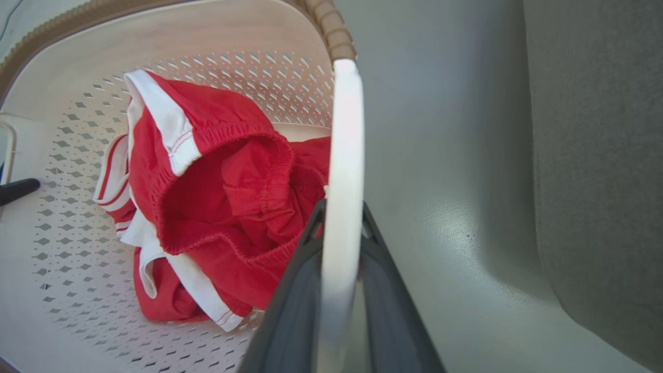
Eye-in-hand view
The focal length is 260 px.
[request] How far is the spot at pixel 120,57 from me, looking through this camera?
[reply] 17.3 cm
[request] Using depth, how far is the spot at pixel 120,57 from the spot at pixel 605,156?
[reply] 33.5 cm
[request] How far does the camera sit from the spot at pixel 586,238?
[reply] 16.9 cm
